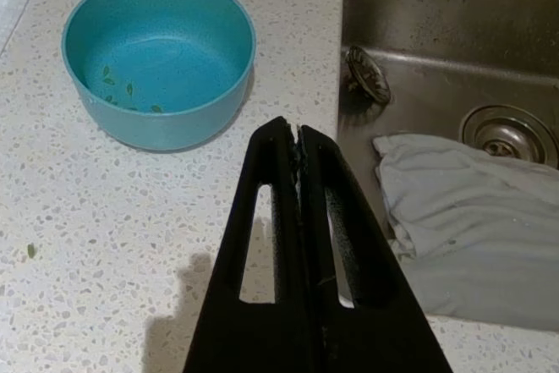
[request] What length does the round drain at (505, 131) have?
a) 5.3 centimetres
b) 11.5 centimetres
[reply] b
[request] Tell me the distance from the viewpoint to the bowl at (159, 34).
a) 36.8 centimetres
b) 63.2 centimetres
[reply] a
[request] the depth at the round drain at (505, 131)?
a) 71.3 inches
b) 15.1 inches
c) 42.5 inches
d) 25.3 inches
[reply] d
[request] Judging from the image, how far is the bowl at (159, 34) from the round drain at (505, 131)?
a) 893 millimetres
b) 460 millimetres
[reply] b
